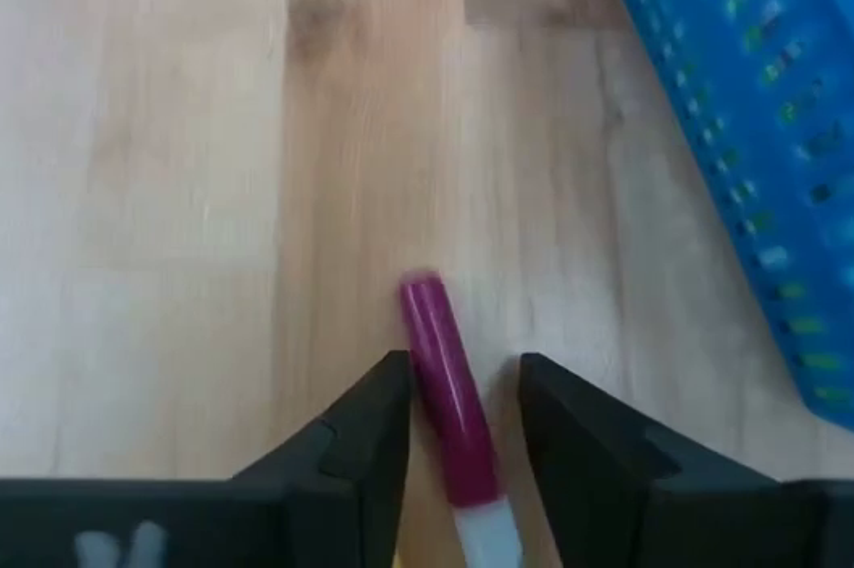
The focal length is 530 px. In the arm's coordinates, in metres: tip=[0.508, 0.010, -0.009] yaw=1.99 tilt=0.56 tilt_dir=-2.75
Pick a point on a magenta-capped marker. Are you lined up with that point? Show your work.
Magenta-capped marker: pixel (447, 410)
Spot straight below the gripper: (467, 370)
Error right in the picture: about -0.005 m
Error up in the picture: about -0.009 m
Picture right, in the arm's axes = (cos(yaw), sin(yaw)) = (cos(1.99), sin(1.99)) = (-0.407, 0.913)
Picture up, in the arm's axes = (-sin(yaw), cos(yaw)) = (-0.913, -0.407)
Move = error right * picture right + error up * picture up = -0.005 * (-0.407, 0.913) + (-0.009) * (-0.913, -0.407) = (0.010, -0.001) m
Goal = tip + move = (0.508, 0.010) + (0.010, -0.001) = (0.518, 0.009) m
Distance to move = sqrt(0.010^2 + (-0.001)^2) = 0.010 m
Lined up (within 0.02 m)? 0.010 < 0.02, so yes
